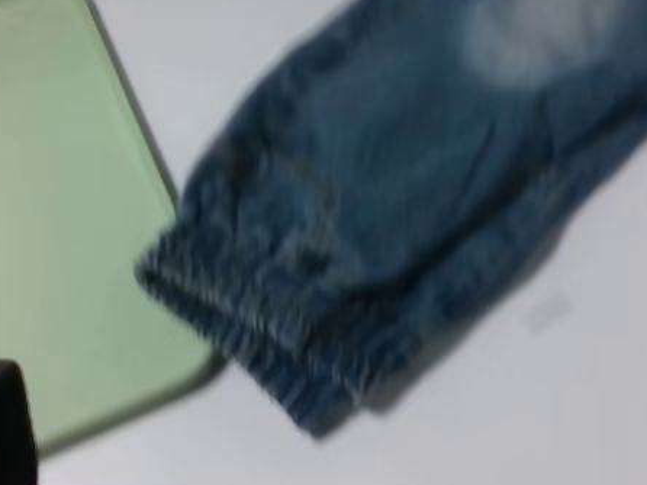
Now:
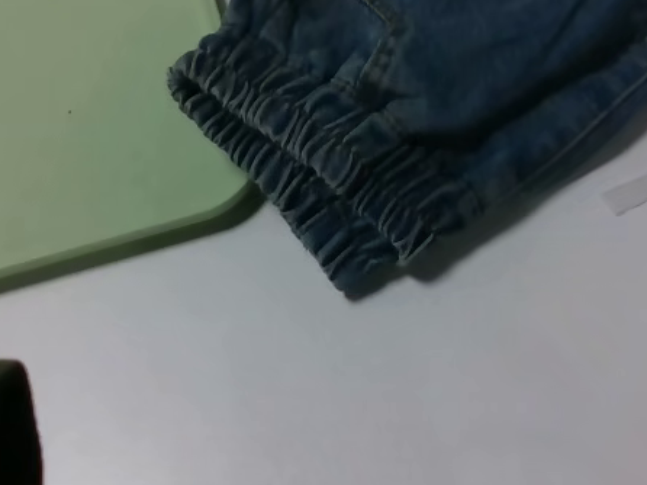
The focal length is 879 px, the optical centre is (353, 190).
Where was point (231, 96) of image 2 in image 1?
[191, 279]
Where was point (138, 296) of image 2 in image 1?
[126, 464]
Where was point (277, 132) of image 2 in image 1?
[235, 305]
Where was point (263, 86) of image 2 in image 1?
[217, 266]
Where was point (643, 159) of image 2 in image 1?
[549, 283]
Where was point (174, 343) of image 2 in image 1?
out of view
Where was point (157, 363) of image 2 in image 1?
out of view
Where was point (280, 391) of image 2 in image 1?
out of view
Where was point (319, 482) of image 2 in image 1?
out of view
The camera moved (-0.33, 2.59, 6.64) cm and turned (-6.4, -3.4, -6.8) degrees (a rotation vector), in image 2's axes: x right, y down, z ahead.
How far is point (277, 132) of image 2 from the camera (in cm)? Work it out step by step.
Same point in image 1: (235, 305)
Lens distortion: small
With the camera's turn undone = (235, 305) rotated by (6.4, 3.4, 6.8) degrees = (282, 194)
Parallax in y = 194 - 132 = 62 px
Pixels from centre = 194 - 190 = 4 px
Depth = (focal length * move down - pixels from centre * move ahead) / parallax = (879 * 2.59 - 4 * 6.64) / 62 = (2276.61 - 26.56) / 62 = 2250.05 / 62 = 36.3 cm
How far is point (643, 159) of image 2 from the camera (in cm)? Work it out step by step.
Same point in image 1: (549, 283)
Lens distortion: small
With the camera's turn undone = (549, 283) rotated by (6.4, 3.4, 6.8) degrees = (596, 211)
Parallax in y = 211 - 159 = 52 px
Pixels from centre = 211 - 190 = 21 px
Depth = (focal length * move down - pixels from centre * move ahead) / parallax = (879 * 2.59 - 21 * 6.64) / 52 = (2276.61 - 139.44) / 52 = 2137.17 / 52 = 41.1 cm
